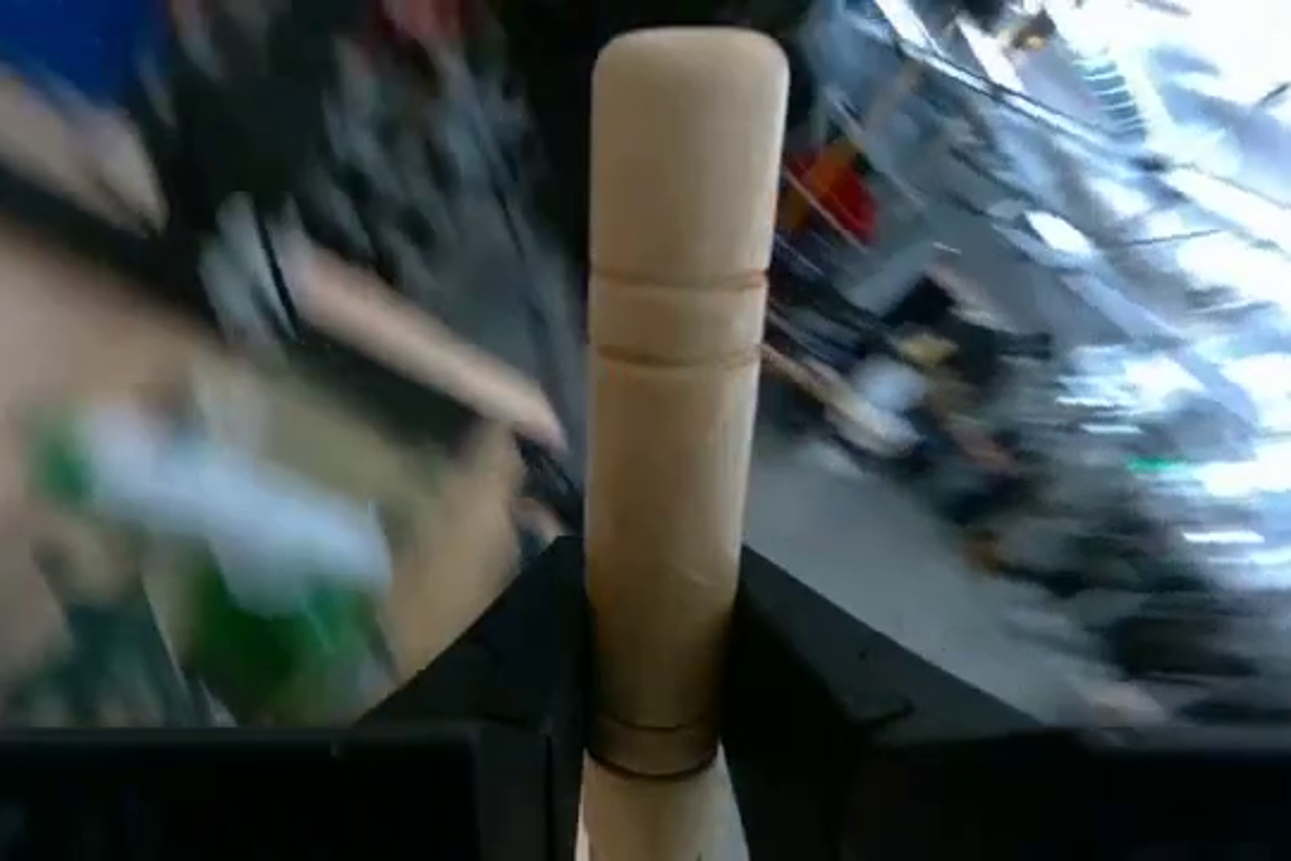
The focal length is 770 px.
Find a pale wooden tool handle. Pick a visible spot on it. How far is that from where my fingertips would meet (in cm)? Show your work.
Where the fingertips would meet: at (637, 566), depth ≈ 10.9 cm
Pale wooden tool handle: at (689, 82), depth ≈ 6.1 cm
Ahead = object depth - fingertip depth = 6.1 - 10.9 = -4.8 cm
Right of the fingertips ≈ 0.0 cm
Down from the fingertips ≈ -4.7 cm
Total distance = √(ahead² + right² + down²) = √((-4.8)² + 0.0² + (-4.7)²) = 6.7 cm
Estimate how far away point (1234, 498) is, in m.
4.009
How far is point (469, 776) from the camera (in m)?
0.035
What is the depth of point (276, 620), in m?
0.217
